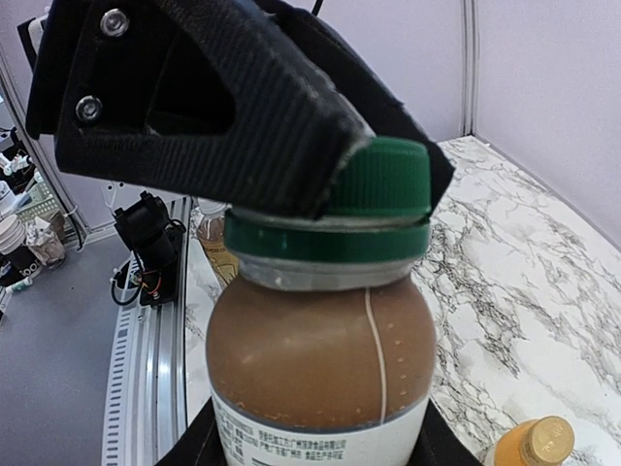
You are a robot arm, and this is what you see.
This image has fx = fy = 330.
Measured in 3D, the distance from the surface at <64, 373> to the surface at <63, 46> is 0.551 meters.
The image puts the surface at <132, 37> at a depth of 0.062 meters.
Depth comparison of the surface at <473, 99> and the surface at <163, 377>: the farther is the surface at <473, 99>.
